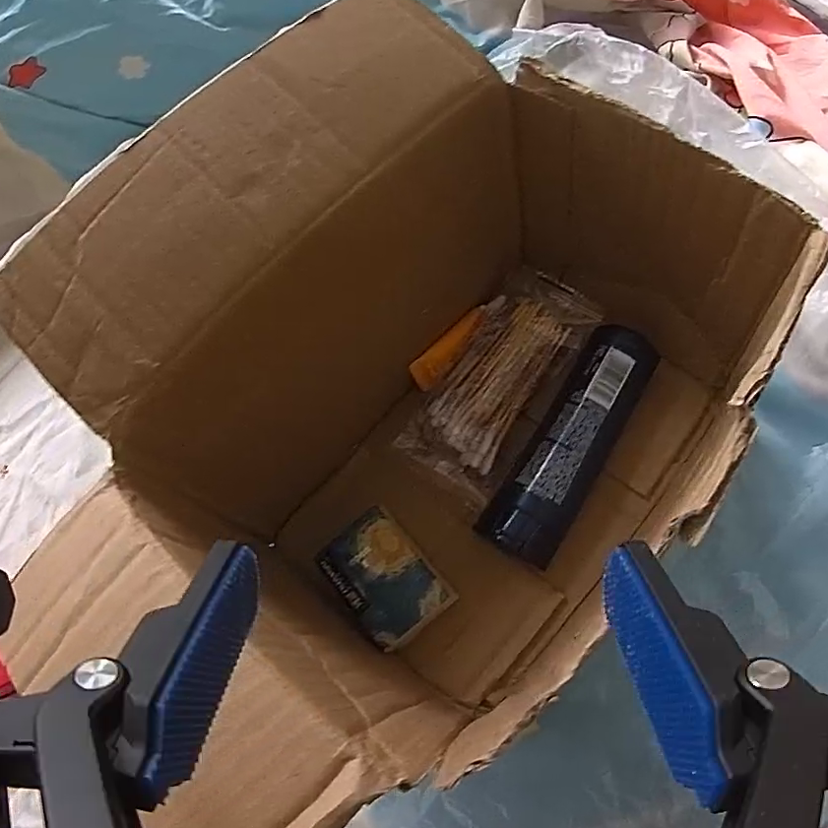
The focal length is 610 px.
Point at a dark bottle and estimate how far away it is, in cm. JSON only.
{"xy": [533, 512], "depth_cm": 29.3}
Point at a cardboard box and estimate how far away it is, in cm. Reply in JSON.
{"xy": [231, 298], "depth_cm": 21.8}
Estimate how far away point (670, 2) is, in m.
0.45
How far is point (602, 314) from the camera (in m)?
0.34
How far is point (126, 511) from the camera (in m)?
0.19
